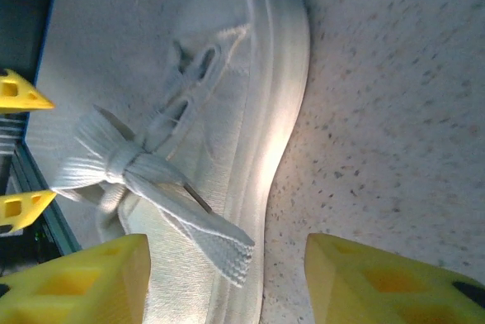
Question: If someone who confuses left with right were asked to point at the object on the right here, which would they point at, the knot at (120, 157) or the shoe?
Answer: The knot.

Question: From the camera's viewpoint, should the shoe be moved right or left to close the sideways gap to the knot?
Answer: Left.

